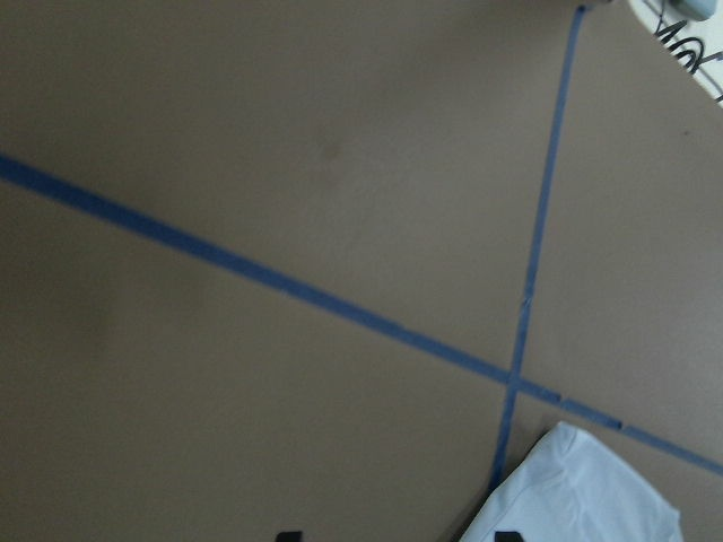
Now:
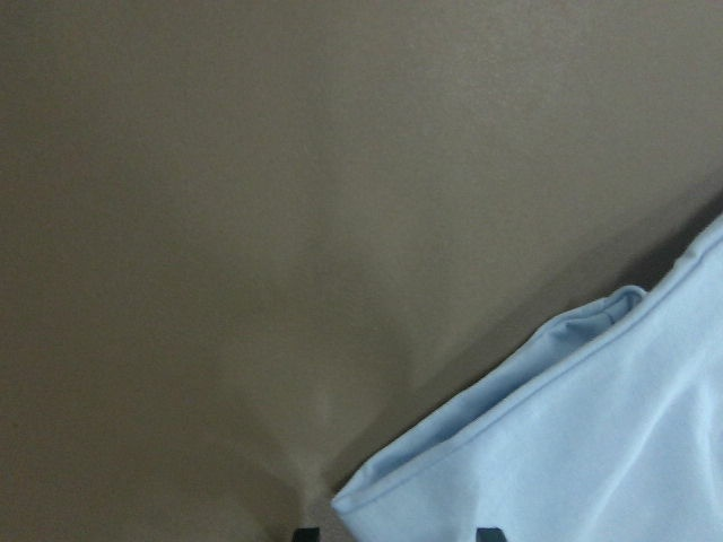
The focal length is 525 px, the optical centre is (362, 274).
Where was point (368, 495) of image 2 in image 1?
out of view
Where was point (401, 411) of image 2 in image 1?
out of view
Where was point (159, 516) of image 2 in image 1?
out of view
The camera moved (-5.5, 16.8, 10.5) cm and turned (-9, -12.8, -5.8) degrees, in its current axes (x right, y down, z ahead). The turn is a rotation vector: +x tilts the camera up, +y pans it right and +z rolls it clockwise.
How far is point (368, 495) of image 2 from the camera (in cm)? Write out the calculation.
In image 1: out of view, so can't triangulate
Estimated depth ≈ 15.5 cm
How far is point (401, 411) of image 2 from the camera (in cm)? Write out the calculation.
In image 1: out of view, so can't triangulate
Estimated depth ≈ 16.6 cm
